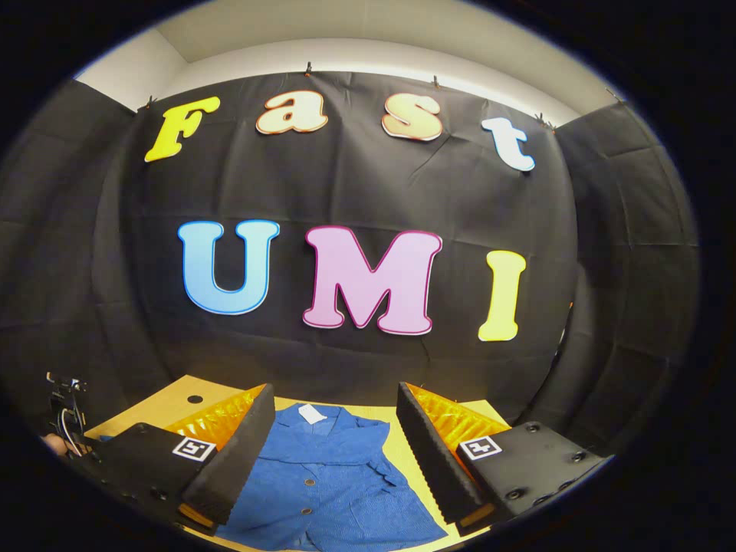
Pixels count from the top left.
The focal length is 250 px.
> Looking at this photo, is the spot at pixel (x=237, y=418) farther from the camera than the white collar tag @ (x=312, y=414)? Answer yes or no.
No
> From the camera's point of view, is the spot at pixel (x=294, y=465) or the spot at pixel (x=491, y=314) farther away?
The spot at pixel (x=491, y=314)
> depth of the spot at pixel (x=434, y=375)
I need it in m.
0.704 metres
> What's the depth of the spot at pixel (x=383, y=359) in this frame? I need it in m.
0.688 metres
> What's the depth to the spot at pixel (x=468, y=303)? I need it in m.
0.677 metres
> What's the depth of the spot at pixel (x=302, y=183) in this frame? I need it in m.
0.641 metres
> How far is the spot at pixel (x=237, y=418) away from the white collar tag @ (x=312, y=414)? I need it in m.
0.656 metres
